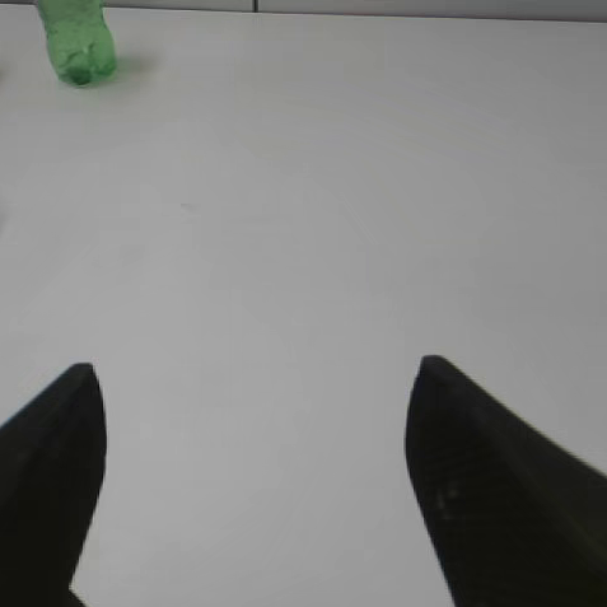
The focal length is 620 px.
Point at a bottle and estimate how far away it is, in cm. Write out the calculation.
Location: (79, 38)
Opposite edges: (48, 45), (108, 31)
Size in the image = √((108 - 48)² + (45 - 31)²) = 62 px
Physical size ≈ 5.4 cm
Depth = focal length × physical size / size in the image = 620 × 5.4 / 62 = 54.0 cm
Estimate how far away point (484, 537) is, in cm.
9.1
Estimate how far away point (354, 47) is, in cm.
60.6
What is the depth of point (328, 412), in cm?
36.2
